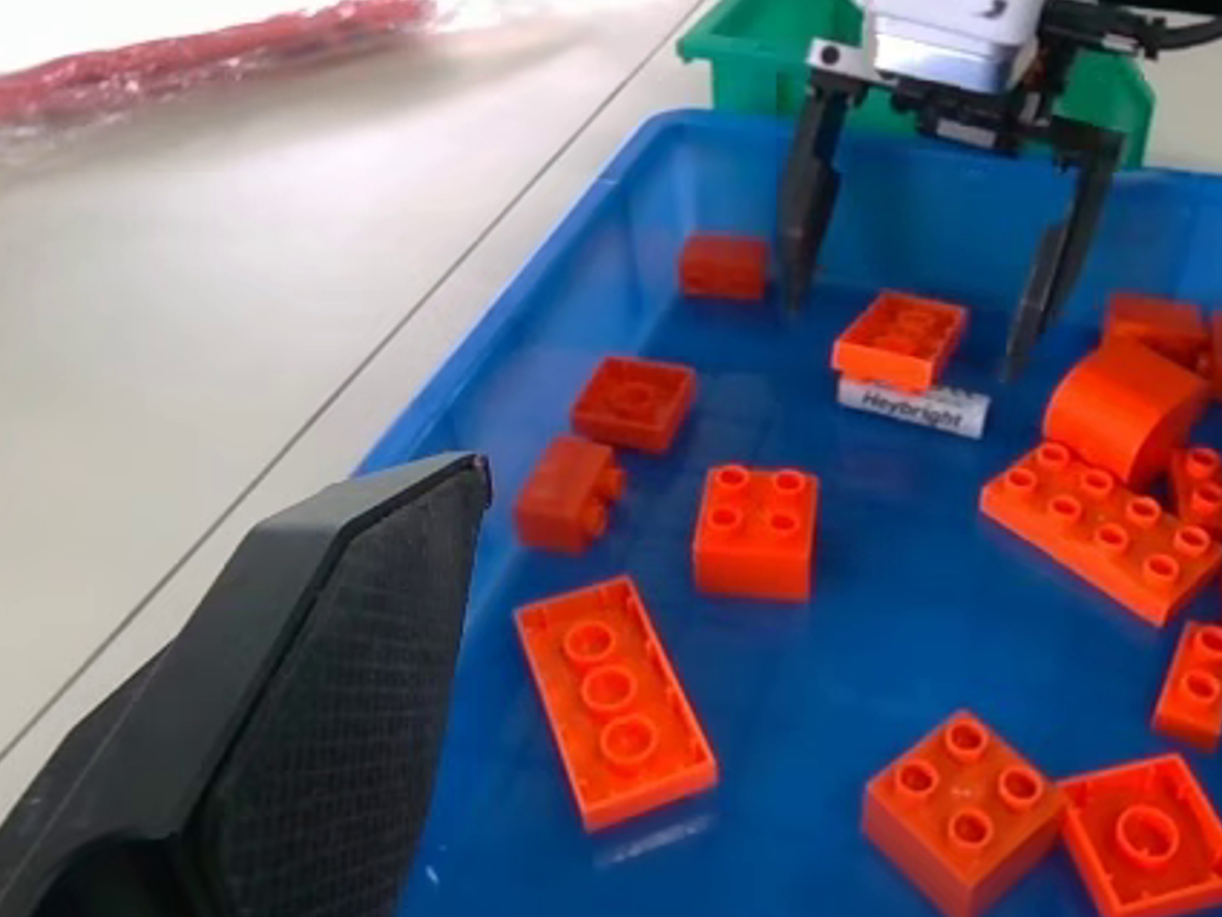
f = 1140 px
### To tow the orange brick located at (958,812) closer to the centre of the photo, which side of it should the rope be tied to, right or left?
Left.

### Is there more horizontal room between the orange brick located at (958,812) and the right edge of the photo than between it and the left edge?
No.

